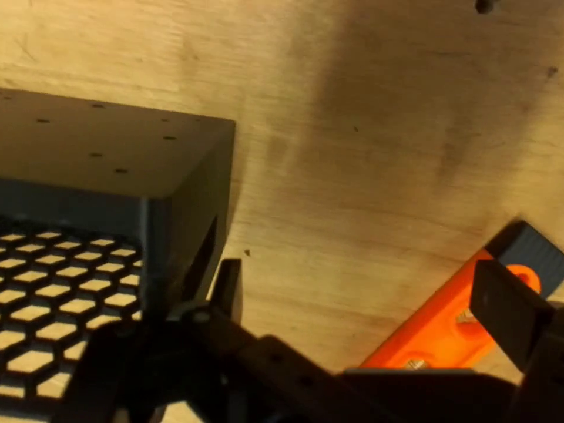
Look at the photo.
the point at <556, 131> camera depth - 0.229 m
the point at <378, 255> depth from viewpoint - 0.256 m
farther item, the point at <506, 399> vs the point at <342, 147> - the point at <342, 147>
the point at <365, 191> depth (from camera) - 0.243 m
dist the point at <365, 191> to the point at <10, 72> - 0.200 m
distance from camera to the point at <10, 72> - 0.226 m
